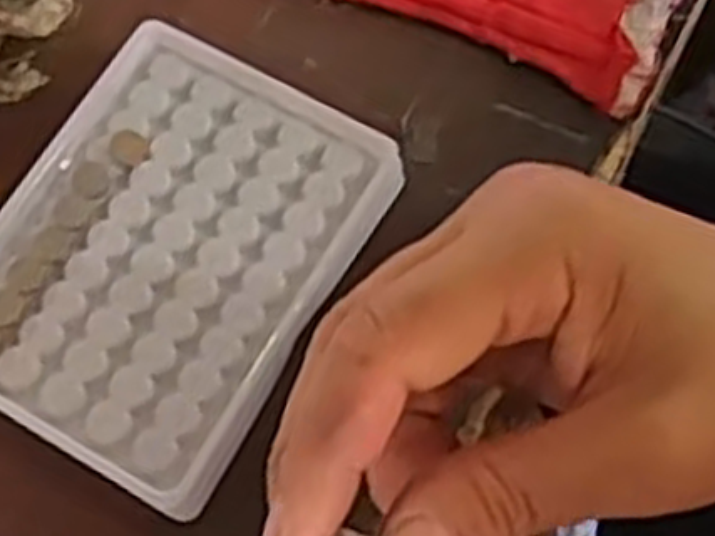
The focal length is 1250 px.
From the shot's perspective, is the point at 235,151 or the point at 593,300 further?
the point at 235,151

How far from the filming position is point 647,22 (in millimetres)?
428

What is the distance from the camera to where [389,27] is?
433mm

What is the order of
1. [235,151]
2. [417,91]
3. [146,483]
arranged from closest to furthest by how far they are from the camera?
1. [146,483]
2. [235,151]
3. [417,91]

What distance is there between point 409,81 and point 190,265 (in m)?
0.108

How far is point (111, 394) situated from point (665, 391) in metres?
0.173

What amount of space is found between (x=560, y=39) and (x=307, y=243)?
11.9cm

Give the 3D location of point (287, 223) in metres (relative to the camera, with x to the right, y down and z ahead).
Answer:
(-0.021, -0.013, 0.379)

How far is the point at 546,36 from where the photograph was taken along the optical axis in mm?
426

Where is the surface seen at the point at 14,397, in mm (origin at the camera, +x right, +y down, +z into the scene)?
(-99, 37, 360)

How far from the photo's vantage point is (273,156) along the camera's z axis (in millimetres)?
387

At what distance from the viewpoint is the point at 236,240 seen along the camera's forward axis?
0.377m

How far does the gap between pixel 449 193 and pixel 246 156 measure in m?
0.071

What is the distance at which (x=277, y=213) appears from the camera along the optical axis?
1.248 ft

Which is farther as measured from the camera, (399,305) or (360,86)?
(360,86)

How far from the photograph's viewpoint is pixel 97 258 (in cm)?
37.4

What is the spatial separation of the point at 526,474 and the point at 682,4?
246 mm

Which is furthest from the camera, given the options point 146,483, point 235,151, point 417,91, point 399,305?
point 417,91

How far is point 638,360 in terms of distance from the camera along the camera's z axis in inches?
9.65

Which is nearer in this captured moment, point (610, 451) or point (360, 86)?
point (610, 451)

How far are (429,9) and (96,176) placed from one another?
0.431ft

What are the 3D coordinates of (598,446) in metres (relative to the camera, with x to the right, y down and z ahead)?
(0.047, 0.034, 0.246)

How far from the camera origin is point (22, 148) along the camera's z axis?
0.413m
